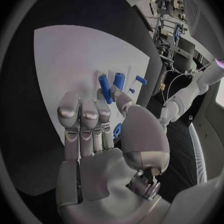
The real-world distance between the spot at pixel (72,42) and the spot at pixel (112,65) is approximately 97 mm.
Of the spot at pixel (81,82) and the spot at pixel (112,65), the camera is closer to the spot at pixel (81,82).
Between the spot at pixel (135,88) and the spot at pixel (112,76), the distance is 166 mm.
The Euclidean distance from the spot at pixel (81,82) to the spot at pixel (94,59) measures 43 mm.
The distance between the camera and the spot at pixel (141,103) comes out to 499 mm.
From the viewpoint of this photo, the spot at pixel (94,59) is 114 mm away.
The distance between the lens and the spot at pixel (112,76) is 166 mm.
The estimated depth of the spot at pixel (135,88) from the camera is 290 mm.
